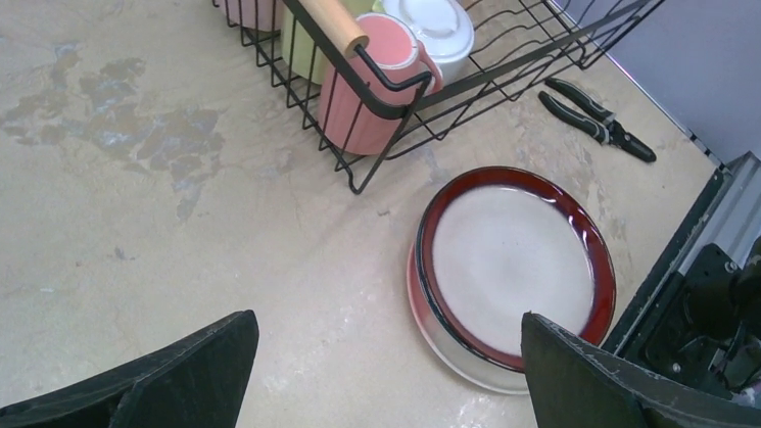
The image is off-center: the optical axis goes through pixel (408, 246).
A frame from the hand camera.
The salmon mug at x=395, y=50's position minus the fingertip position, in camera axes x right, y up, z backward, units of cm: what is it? (-0.3, 17.8, -19.5)
